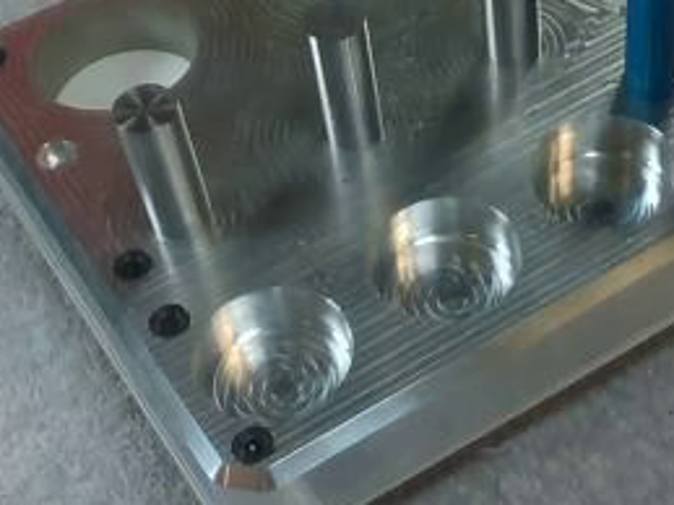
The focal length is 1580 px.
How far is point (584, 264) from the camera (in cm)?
40.4
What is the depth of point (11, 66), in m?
0.45
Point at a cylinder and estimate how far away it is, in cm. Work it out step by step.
Pixel: (160, 152)
Opposite edges: (134, 175), (195, 154)
Span in pixels = sqrt((195 - 134)^2 + (175 - 154)^2) = 65 px
Actual span ≈ 1.6 cm
Distance from the camera = focal length * actual span / span in pixels = 1580 * 1.6 / 65 = 38.9 cm
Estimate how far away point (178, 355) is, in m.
0.39
